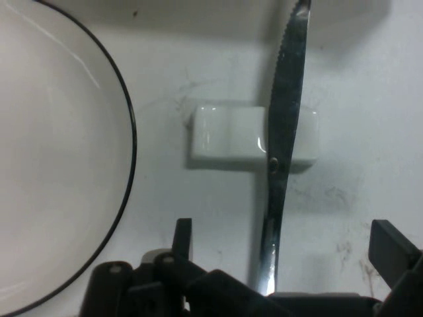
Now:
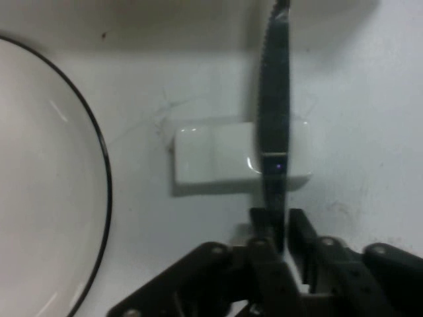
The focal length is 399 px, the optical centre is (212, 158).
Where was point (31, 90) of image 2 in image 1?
[66, 58]
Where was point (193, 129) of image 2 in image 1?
[213, 108]
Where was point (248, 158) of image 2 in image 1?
[258, 139]
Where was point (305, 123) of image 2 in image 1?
[314, 113]
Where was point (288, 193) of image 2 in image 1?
[291, 175]
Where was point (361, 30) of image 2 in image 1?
[372, 35]
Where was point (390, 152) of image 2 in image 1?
[387, 148]
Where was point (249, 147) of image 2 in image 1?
[261, 129]
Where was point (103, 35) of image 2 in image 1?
[134, 14]
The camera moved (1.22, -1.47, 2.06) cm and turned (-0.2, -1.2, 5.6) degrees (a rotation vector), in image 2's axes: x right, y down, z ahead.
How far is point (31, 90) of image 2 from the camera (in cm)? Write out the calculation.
Match in image 1: (66, 58)
Lens distortion: small
Corrected for the turn = (66, 58) rotated by (0.2, 1.2, -5.6) degrees = (66, 72)
Shift in x = 66 - 31 = 35 px
Pixels from centre = 66 - 212 = -146 px
Depth = (focal length × move right - pixels from centre × move ahead) / shift = (399 × 1.22 - (-146) × 2.06) / 35 = (486.78 - (-300.76)) / 35 = 787.54 / 35 = 22.5 cm
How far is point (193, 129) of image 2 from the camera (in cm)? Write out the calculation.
Match in image 1: (213, 108)
Lens distortion: small
Corrected for the turn = (213, 108) rotated by (0.2, 1.2, -5.6) degrees = (216, 106)
Shift in x = 216 - 193 = 23 px
Pixels from centre = 216 - 212 = 4 px
Depth = (focal length × move right - pixels from centre × move ahead) / shift = (399 × 1.22 - 4 × 2.06) / 23 = (486.78 - 8.24) / 23 = 478.54 / 23 = 20.8 cm
